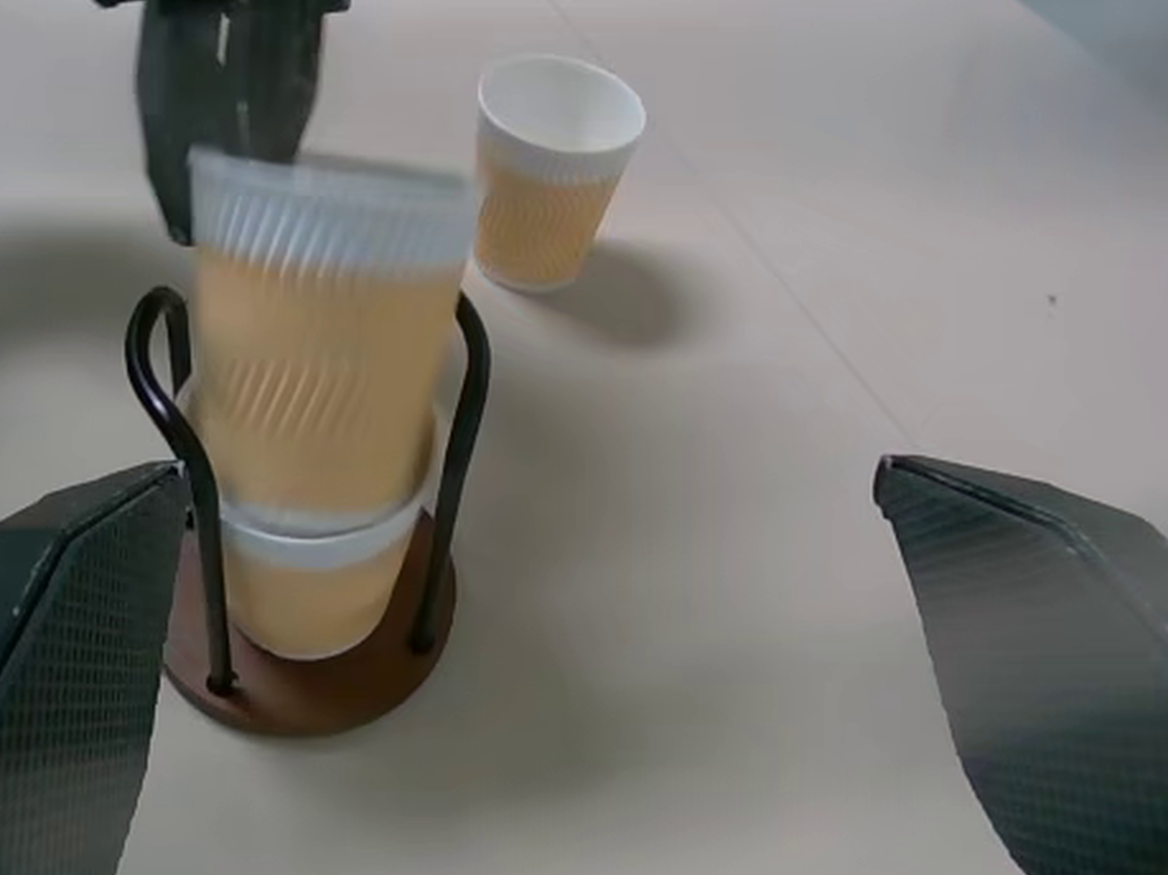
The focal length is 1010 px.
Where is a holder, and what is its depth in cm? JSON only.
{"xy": [258, 693], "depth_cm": 31.1}
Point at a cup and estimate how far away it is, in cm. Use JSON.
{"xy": [530, 156], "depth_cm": 40.5}
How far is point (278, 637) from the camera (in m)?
0.300
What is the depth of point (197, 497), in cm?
24.5
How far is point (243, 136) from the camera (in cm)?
24.2
